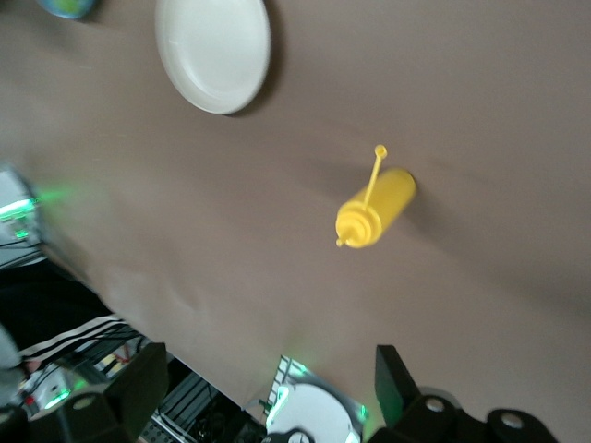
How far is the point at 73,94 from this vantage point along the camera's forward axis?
2.486 ft

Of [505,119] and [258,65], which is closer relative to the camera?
[505,119]

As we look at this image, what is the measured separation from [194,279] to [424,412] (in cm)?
72.3

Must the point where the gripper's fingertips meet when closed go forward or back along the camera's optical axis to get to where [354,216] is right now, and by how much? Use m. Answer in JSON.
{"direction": "forward", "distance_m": 0.186}

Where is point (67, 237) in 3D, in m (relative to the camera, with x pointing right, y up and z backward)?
(-0.660, -0.042, -1.017)

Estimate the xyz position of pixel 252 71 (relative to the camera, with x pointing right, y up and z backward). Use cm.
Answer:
(-6.5, 21.5, -50.6)

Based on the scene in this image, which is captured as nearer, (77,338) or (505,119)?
(505,119)

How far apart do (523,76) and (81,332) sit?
1186 millimetres

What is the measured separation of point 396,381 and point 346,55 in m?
0.414

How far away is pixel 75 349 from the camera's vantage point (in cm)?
99.9

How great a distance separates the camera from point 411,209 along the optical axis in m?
0.469

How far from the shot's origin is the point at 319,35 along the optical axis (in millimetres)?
447

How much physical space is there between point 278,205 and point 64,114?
0.590 m

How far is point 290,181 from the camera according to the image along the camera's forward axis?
0.553 meters

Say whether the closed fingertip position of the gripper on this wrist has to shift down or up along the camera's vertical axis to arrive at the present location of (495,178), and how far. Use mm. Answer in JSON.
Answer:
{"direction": "up", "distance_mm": 110}

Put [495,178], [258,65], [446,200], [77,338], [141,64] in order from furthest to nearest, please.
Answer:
[77,338] → [141,64] → [258,65] → [446,200] → [495,178]

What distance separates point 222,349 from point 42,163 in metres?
0.688

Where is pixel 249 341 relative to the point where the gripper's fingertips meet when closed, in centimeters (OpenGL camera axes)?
(-9.1, -18.9, -58.9)

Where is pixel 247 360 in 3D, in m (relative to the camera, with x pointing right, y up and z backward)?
(-0.110, -0.301, -0.780)

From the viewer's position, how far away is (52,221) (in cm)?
103.1

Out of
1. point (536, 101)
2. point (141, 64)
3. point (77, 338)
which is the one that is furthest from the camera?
point (77, 338)

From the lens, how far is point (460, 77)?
38.6 centimetres

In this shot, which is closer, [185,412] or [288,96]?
[288,96]

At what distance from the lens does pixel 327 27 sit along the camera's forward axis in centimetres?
43.9

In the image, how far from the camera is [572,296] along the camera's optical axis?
40.6 cm

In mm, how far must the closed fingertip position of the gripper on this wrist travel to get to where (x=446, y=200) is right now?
351

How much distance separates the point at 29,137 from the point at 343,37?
2.957 feet
